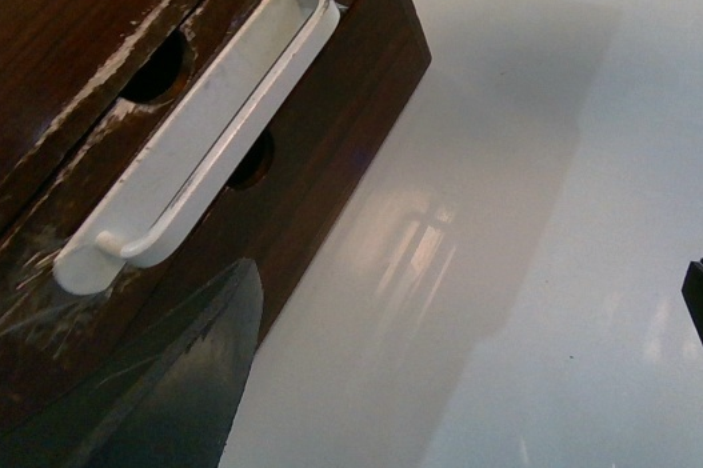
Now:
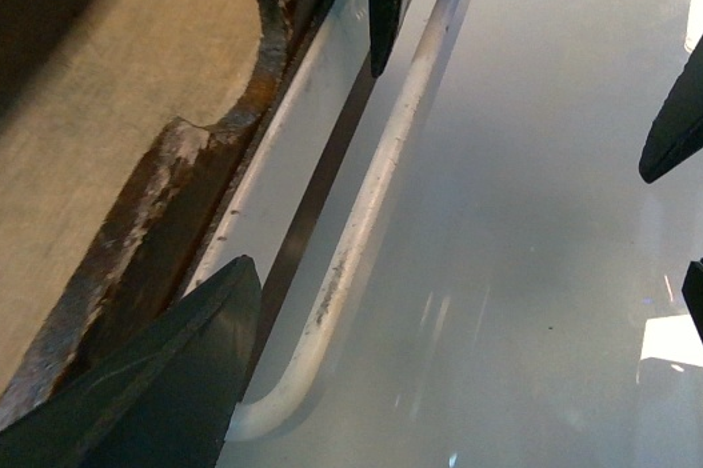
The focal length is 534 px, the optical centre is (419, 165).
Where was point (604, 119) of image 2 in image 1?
[642, 178]
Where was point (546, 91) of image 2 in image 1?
[593, 147]
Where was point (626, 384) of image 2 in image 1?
[621, 414]
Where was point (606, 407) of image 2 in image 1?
[600, 430]
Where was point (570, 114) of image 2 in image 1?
[611, 170]
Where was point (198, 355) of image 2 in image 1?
on the gripper
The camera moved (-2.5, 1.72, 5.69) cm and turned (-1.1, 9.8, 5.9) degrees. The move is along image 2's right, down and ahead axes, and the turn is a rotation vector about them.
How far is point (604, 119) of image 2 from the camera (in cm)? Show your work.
Same point in image 1: (642, 178)
Lens distortion: small
With the camera's turn undone = (642, 178) rotated by (1.1, -9.8, -5.9) degrees = (541, 150)
Parallax in x = 541 - 604 = -63 px
Pixels from centre = 541 - 419 = 122 px
Depth = (focal length * move right - pixels from centre * move ahead) / parallax = (534 * (-2.5) - 122 * 5.69) / (-63) = (-1335 - 694.18) / (-63) = -2029.18 / (-63) = 32.2 cm
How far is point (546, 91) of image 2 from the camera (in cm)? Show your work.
Same point in image 1: (593, 147)
Lens distortion: small
With the camera's turn undone = (593, 147) rotated by (1.1, -9.8, -5.9) degrees = (494, 125)
Parallax in x = 494 - 546 = -52 px
Pixels from centre = 494 - 419 = 75 px
Depth = (focal length * move right - pixels from centre * move ahead) / parallax = (534 * (-2.5) - 75 * 5.69) / (-52) = (-1335 - 426.75) / (-52) = -1761.75 / (-52) = 33.9 cm
